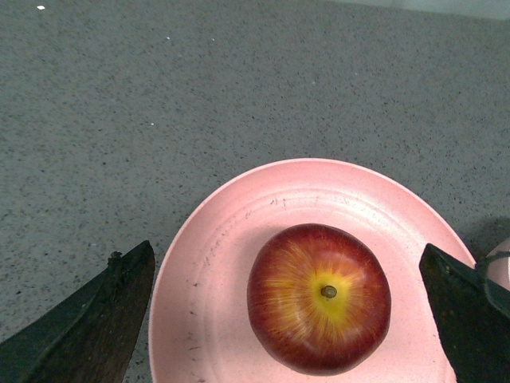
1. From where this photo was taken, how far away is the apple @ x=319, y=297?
The z-distance from the camera to the apple @ x=319, y=297 is 6.1 inches.
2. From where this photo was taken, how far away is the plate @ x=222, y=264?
The z-distance from the camera to the plate @ x=222, y=264 is 8.7 inches.
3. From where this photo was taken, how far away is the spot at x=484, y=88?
The z-distance from the camera to the spot at x=484, y=88 is 13.8 inches.
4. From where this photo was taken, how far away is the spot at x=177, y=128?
The z-distance from the camera to the spot at x=177, y=128 is 11.1 inches.
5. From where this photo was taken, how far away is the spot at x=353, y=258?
The z-distance from the camera to the spot at x=353, y=258 is 6.4 inches.
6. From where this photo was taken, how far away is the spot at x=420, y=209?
The z-distance from the camera to the spot at x=420, y=209 is 9.3 inches.
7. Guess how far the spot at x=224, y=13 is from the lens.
The z-distance from the camera to the spot at x=224, y=13 is 14.2 inches.
